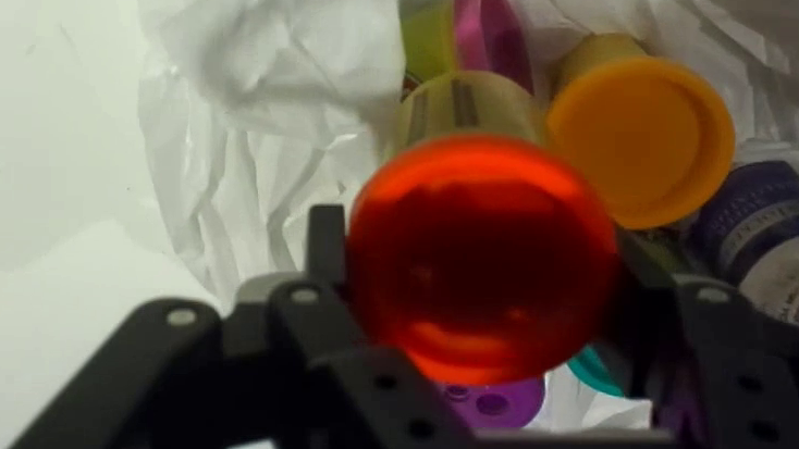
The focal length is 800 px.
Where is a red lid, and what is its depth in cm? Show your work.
Position in the image: (481, 231)
Edges: (347, 259), (617, 259)
Apparent size = 617 - 347 = 270 px
Actual size ~ 4.8 cm
Distance = focal length * actual size / apparent size = 800 * 4.8 / 270 = 14.2 cm
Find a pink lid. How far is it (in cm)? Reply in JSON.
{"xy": [491, 49], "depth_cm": 23.6}
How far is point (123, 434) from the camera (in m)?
0.093
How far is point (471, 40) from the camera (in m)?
0.231
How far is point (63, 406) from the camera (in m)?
0.098
